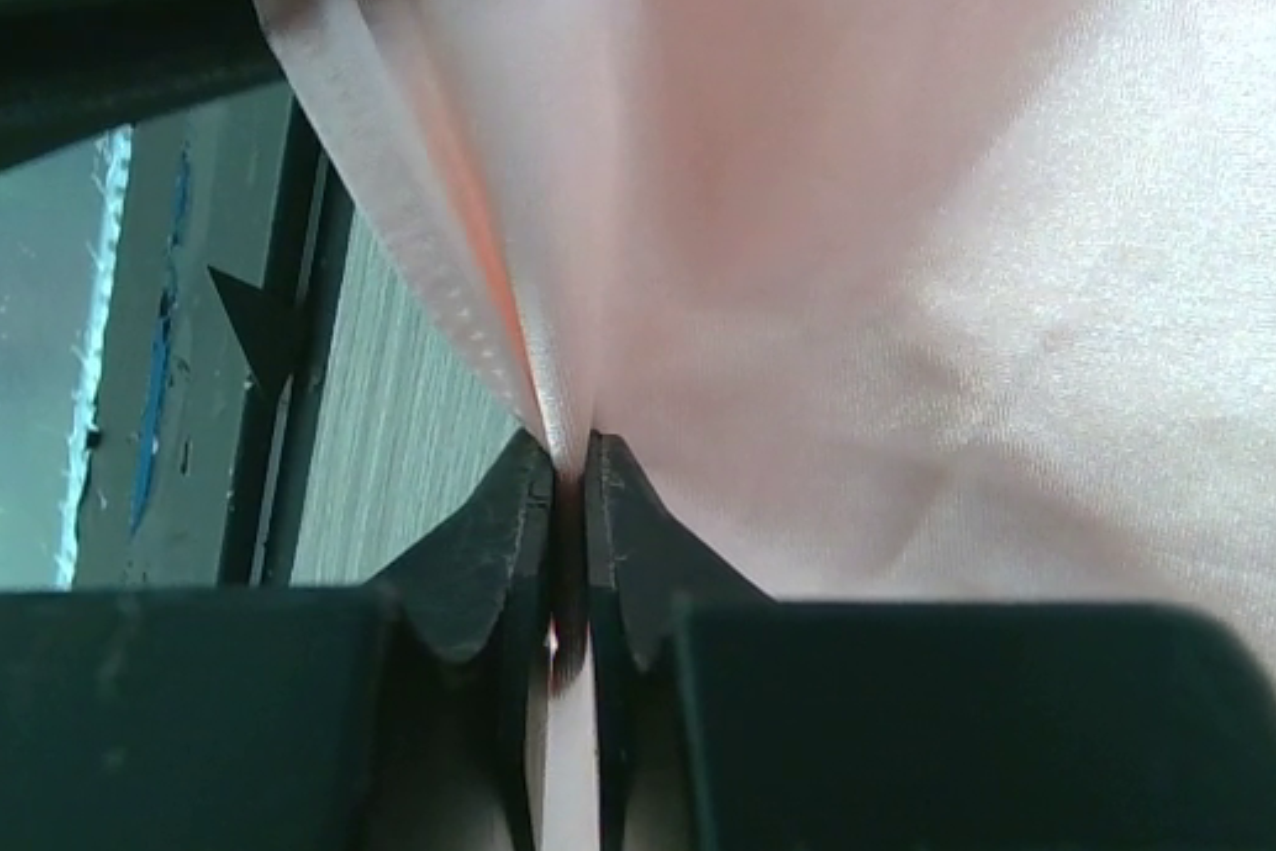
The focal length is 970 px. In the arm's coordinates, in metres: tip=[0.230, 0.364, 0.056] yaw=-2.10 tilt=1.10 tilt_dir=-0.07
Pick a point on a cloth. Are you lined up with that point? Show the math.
Cloth: pixel (867, 134)
Spot straight below the gripper: (730, 448)
Gap right in the picture ≈ 0.030 m
Gap up in the picture ≈ 0.055 m
Picture right, in the arm's axes = (cos(yaw), sin(yaw)) = (cos(-2.10), sin(-2.10)) = (-0.505, -0.863)
Picture up, in the arm's axes = (-sin(yaw), cos(yaw)) = (0.863, -0.505)
Move = gap right × picture right + gap up × picture up = 0.030 × (-0.505, -0.863) + 0.055 × (0.863, -0.505) = (0.032, -0.054) m
New position = tip + move = (0.230, 0.364) + (0.032, -0.054) = (0.262, 0.310) m
Distance to move = √(0.032² + (-0.054)²) = 0.063 m
Lined up (within 0.02 m)? 0.063 ≥ 0.02, so no
